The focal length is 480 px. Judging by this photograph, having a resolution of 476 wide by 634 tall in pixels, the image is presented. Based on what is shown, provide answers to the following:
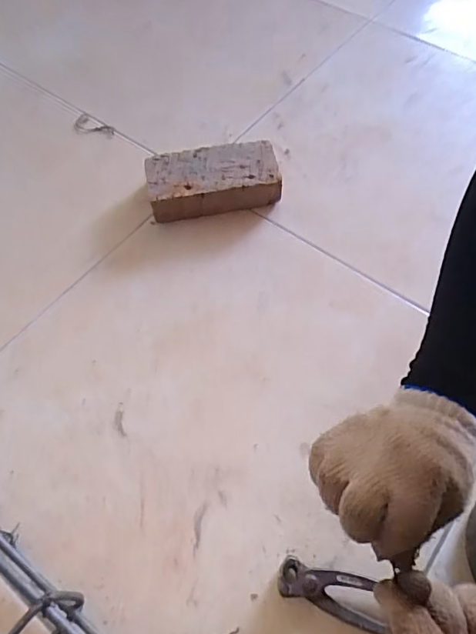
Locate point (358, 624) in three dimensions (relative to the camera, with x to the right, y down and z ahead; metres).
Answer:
(0.106, 0.269, 0.419)

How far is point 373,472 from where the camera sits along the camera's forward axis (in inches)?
12.73

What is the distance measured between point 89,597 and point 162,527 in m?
0.086

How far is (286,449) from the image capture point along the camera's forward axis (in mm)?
504

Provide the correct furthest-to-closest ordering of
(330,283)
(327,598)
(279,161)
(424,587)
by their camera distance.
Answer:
(279,161) → (330,283) → (327,598) → (424,587)

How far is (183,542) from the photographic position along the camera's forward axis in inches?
18.06

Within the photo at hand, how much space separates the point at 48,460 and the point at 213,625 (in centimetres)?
22.7

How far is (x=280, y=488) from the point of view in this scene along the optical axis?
0.487 m

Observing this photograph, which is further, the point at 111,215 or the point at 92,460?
the point at 111,215

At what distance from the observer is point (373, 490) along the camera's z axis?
317 mm

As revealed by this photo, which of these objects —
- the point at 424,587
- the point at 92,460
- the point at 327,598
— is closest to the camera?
the point at 424,587

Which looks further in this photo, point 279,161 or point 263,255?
point 279,161

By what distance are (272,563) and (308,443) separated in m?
0.121

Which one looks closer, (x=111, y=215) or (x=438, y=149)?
(x=111, y=215)

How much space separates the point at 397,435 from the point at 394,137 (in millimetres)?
561

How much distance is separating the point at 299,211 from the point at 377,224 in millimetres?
108

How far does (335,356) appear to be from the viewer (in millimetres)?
545

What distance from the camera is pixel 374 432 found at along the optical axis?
0.351m

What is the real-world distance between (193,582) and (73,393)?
0.234 meters

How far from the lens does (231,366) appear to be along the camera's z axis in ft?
1.755

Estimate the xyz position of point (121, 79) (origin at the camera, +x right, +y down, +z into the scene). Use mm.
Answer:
(-300, -610, 1230)

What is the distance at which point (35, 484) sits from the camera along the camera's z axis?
486 millimetres

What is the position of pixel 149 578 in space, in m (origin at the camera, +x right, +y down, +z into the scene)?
(-0.083, 0.243, 0.444)
